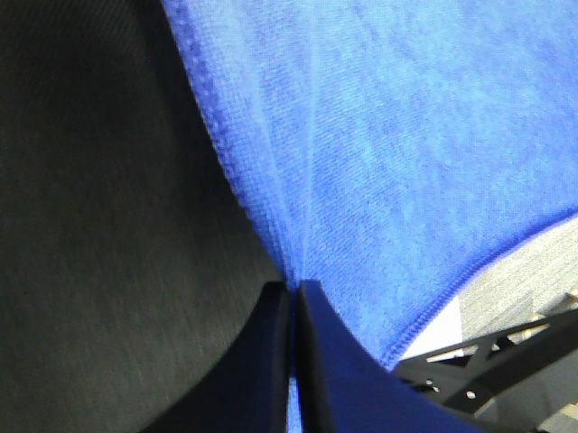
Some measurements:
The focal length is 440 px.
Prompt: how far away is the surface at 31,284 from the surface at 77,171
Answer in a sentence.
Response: The distance separating the surface at 77,171 and the surface at 31,284 is roughly 4.3 cm.

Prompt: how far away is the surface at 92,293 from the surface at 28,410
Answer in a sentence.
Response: The distance separating the surface at 28,410 and the surface at 92,293 is roughly 4.8 cm.

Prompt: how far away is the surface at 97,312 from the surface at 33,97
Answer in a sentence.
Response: The distance separating the surface at 33,97 and the surface at 97,312 is roughly 8.2 cm.

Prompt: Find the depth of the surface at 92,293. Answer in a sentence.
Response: From the lens, the surface at 92,293 is about 17.0 cm away.

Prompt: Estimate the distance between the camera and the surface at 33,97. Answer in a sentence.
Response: Judging by eye, the surface at 33,97 is 14.8 cm from the camera.

